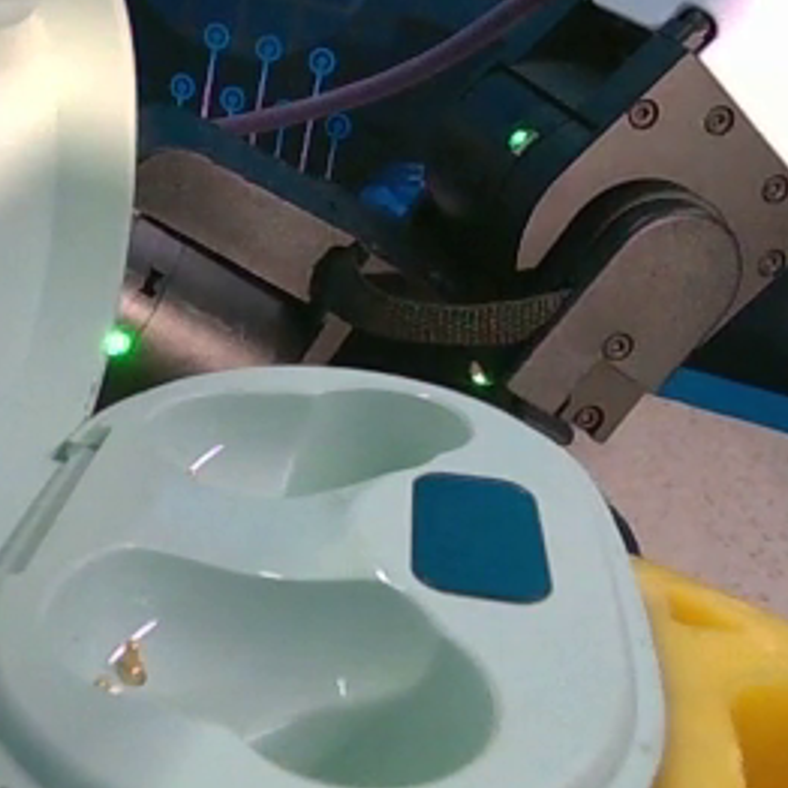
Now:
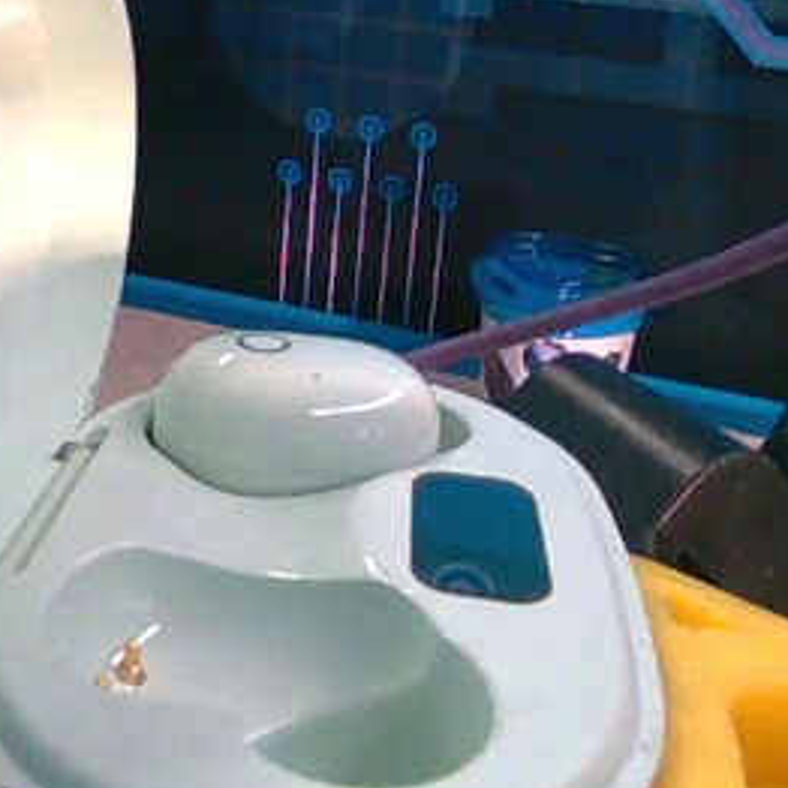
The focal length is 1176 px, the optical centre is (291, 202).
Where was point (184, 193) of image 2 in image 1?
hidden
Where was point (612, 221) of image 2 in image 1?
hidden
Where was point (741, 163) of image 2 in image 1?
hidden
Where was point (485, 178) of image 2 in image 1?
[380, 111]
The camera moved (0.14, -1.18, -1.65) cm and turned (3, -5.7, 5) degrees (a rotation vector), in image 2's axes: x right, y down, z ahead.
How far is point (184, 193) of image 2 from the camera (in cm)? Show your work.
In image 1: hidden, so can't triangulate
Estimated depth ≈ 84.9 cm
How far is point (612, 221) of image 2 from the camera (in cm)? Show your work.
In image 1: hidden, so can't triangulate
Estimated depth ≈ 73.7 cm
